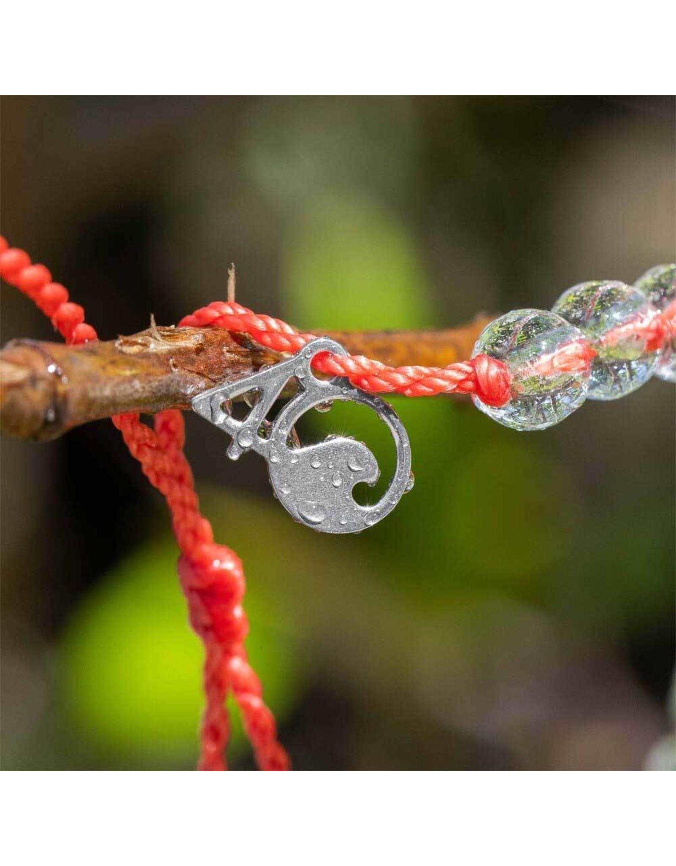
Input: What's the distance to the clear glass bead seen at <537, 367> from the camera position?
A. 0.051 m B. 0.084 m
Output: B. 0.084 m
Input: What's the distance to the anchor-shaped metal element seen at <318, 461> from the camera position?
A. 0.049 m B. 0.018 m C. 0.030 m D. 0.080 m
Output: D. 0.080 m
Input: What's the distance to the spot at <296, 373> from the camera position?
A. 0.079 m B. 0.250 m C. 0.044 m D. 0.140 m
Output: A. 0.079 m
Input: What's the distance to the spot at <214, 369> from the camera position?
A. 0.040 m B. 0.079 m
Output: B. 0.079 m
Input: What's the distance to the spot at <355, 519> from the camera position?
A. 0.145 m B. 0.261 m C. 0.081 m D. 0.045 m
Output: C. 0.081 m
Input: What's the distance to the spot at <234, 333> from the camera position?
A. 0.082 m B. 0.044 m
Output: A. 0.082 m
